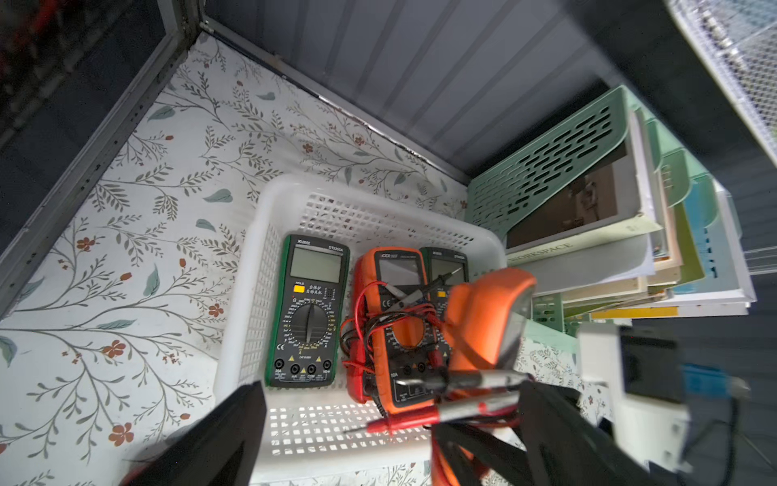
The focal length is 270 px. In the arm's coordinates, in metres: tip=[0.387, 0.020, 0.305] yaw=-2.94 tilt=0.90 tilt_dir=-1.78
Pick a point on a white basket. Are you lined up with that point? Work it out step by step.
White basket: pixel (308, 448)
Where the gripper would land if it went straight down: (287, 359)
Gap right in the picture: about 0.020 m
Gap up in the picture: about -0.069 m
Picture right, in the arm's axes = (cos(yaw), sin(yaw)) = (cos(-2.94), sin(-2.94)) = (-0.980, -0.200)
Picture up, in the arm's axes = (-sin(yaw), cos(yaw)) = (0.200, -0.980)
Move = gap right * picture right + gap up * picture up = 0.020 * (-0.980, -0.200) + (-0.069) * (0.200, -0.980) = (-0.033, 0.064) m
Target = tip + move = (0.387, 0.020) + (-0.033, 0.064) = (0.354, 0.084) m
Length of the move = sqrt((-0.033)^2 + 0.064^2) = 0.072 m
Lined up (within 0.02 m)? 0.072 >= 0.02, so no
